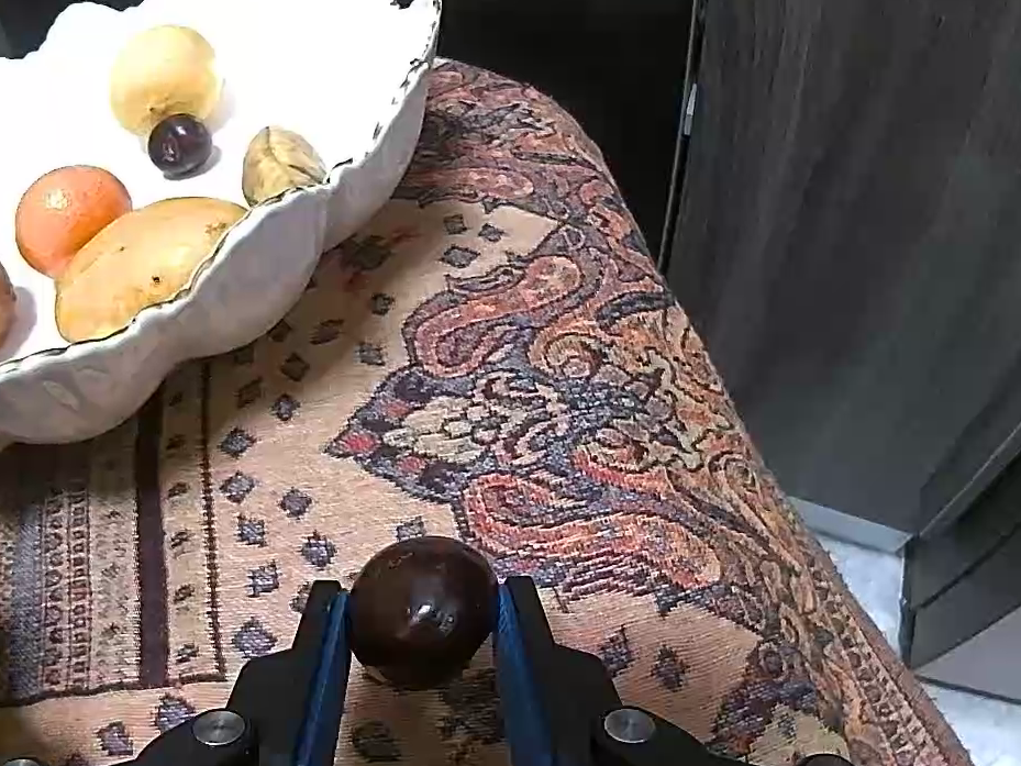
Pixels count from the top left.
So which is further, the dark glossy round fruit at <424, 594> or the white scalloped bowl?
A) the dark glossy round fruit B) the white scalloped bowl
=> B
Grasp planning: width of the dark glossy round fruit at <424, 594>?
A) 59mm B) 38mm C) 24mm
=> C
